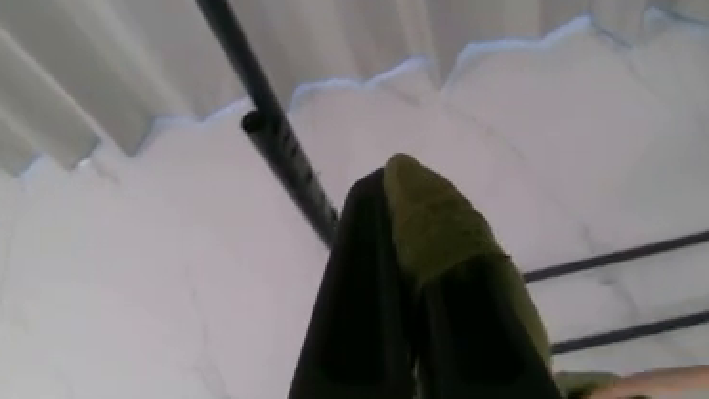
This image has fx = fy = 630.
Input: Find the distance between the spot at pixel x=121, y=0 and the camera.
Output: Its depth is about 1.22 metres.
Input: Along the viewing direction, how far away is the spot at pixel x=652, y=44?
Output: Estimated at 1.36 metres.
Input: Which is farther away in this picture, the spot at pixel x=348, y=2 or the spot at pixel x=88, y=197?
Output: That would be the spot at pixel x=88, y=197.
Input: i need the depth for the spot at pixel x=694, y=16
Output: Approximately 1.34 metres.
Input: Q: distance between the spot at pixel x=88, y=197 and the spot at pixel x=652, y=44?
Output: Roughly 1.36 metres.
